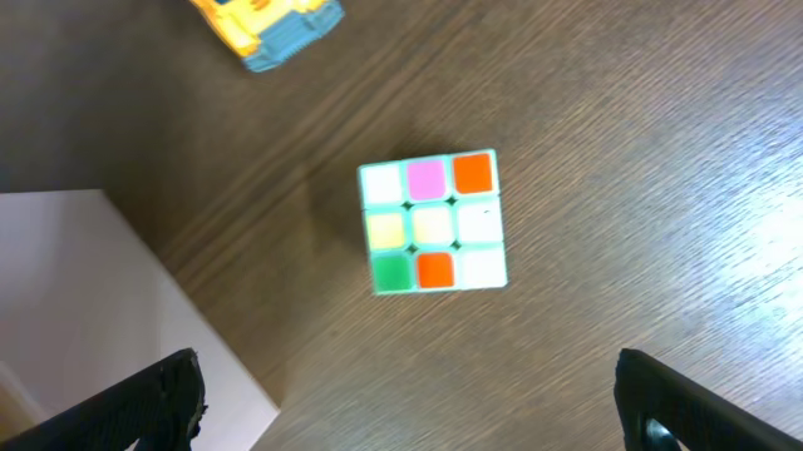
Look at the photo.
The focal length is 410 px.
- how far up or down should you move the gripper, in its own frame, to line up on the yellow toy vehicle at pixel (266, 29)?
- Moving 8 cm up aligns it.
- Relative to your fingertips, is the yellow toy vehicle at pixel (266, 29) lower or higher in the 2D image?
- The yellow toy vehicle at pixel (266, 29) is higher in the 2D image.
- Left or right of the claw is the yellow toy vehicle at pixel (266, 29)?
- Left for the yellow toy vehicle at pixel (266, 29).
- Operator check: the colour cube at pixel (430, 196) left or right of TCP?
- Should be right.
